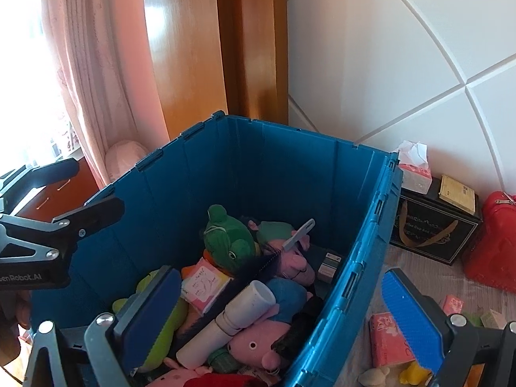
Direction in the image for moving the pink pig plush @ (258, 344) to the tissue box @ (414, 165)? Answer up or down. Answer: up
To get the green frog plush @ (228, 240) over to the black gift box @ (434, 228), would it have to go right or left in the image? Answer: right
Seen in the photo, is the black gift box @ (434, 228) positioned left or right of the pink tissue pack? Answer: right
If the yellow toy @ (414, 372) had to go to where the pink pig plush @ (258, 344) is, what would the move be in the camera's left/right, up/down and forward/back directions? (Unit: mm) Use signs: + is right and down and forward. Answer: (-289, -94, +22)
